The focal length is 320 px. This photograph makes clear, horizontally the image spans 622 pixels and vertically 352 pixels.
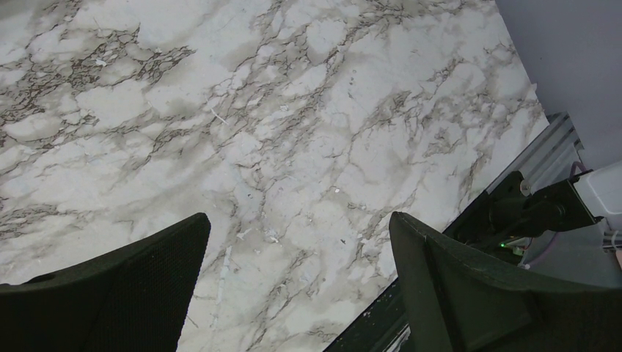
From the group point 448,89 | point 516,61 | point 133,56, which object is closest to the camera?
point 133,56

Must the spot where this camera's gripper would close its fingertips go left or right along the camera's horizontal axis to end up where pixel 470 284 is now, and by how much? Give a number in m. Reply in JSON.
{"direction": "right", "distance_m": 0.046}

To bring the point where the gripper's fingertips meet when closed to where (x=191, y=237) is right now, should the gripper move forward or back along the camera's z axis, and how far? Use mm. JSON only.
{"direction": "back", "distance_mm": 22}

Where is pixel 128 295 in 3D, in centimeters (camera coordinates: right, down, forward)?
(-4.9, 3.0, 8.3)

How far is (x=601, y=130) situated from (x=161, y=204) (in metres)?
0.791

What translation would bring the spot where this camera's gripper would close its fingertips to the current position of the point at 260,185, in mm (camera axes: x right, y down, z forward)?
(-54, -12, 220)

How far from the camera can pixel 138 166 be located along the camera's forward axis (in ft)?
1.039

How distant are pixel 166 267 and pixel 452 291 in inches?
3.50

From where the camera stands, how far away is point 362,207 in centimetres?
42.6

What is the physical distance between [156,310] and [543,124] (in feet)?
2.446

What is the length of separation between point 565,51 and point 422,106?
345mm

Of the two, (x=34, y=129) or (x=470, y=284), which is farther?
(x=34, y=129)

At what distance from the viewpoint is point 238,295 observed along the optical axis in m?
0.347

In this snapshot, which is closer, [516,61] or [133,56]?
[133,56]

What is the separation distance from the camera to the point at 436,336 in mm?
99

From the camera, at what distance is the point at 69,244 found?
287 mm

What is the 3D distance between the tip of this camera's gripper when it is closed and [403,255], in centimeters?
5.0

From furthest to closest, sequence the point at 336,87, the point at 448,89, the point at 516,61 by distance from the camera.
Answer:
the point at 516,61 > the point at 448,89 > the point at 336,87

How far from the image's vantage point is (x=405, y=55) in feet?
1.585

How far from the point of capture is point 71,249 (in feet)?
0.943

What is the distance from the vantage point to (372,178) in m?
0.437

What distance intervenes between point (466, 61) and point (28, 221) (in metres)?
0.625

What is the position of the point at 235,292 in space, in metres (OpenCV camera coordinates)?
(-0.085, 0.123, 0.347)

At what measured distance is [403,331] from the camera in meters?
0.435

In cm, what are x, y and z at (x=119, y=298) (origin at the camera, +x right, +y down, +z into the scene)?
(-4.9, 3.0, 7.9)

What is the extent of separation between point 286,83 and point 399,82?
182mm

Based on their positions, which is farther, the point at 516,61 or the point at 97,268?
the point at 516,61
